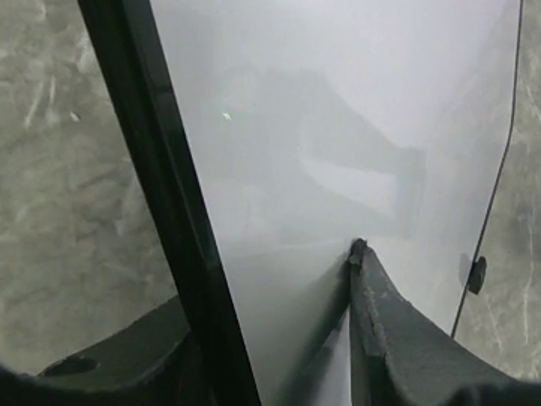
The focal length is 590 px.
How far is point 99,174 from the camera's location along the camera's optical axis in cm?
28.4

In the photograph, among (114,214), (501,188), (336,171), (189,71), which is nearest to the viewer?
(189,71)

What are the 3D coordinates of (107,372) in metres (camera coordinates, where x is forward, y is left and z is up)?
(0.074, 0.020, -0.021)

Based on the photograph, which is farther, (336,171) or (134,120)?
(336,171)

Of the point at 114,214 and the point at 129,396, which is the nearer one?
the point at 129,396

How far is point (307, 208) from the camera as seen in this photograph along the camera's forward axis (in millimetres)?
121

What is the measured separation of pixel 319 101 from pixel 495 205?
0.377 m

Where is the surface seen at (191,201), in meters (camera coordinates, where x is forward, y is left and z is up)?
(0.084, 0.011, 0.000)

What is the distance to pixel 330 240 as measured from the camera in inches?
5.26

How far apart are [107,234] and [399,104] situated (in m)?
0.166

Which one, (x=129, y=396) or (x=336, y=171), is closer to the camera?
(x=129, y=396)

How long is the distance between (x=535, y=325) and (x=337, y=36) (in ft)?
1.319

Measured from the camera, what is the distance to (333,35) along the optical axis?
12.2cm

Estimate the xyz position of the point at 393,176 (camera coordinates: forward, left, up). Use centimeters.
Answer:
(17.0, -3.6, 0.8)

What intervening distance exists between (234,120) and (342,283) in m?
0.064

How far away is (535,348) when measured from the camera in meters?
0.442

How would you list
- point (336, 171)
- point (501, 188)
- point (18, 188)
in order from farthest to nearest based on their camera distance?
point (501, 188)
point (18, 188)
point (336, 171)

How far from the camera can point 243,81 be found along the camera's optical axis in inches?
3.71

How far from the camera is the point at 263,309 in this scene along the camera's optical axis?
0.355 ft

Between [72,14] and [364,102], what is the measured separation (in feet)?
0.677

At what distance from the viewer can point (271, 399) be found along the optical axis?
11.5 centimetres

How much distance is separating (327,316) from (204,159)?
0.064 meters

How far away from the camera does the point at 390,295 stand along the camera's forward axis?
107mm
